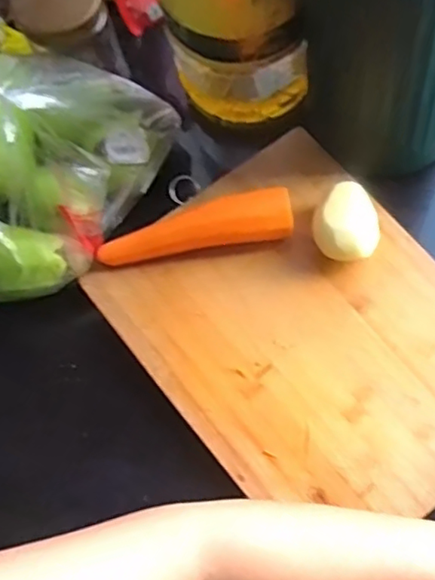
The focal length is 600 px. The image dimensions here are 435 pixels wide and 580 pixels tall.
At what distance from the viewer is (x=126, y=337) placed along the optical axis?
1.859 ft

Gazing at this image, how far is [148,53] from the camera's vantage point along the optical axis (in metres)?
0.763

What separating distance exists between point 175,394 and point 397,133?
0.313 metres

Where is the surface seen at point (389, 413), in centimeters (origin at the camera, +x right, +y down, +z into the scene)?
(14.8, 10.5, 49.4)

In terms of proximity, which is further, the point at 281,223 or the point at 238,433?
the point at 281,223

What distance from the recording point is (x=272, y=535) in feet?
0.889

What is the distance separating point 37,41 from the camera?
67.7cm

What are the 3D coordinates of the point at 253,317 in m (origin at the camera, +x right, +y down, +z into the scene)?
(0.035, 0.027, 0.554)

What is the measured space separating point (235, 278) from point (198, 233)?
0.167ft

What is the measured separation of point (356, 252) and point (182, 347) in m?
0.178

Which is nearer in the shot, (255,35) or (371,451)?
(371,451)

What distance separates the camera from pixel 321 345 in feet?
1.757

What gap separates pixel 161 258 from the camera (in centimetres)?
58.3

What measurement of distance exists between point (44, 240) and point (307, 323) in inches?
9.42

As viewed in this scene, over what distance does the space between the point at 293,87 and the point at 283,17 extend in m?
0.083

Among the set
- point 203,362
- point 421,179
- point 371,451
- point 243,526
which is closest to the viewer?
point 243,526

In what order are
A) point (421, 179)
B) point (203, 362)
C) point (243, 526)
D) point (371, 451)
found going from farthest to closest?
1. point (421, 179)
2. point (203, 362)
3. point (371, 451)
4. point (243, 526)

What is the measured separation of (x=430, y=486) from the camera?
46.5 cm

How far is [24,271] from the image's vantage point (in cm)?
55.8

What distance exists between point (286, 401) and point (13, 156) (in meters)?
0.299

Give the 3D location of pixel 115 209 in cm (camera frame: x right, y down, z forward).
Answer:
(-9.1, -7.0, 62.0)

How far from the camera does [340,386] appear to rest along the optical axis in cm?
51.5

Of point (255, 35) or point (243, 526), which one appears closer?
point (243, 526)
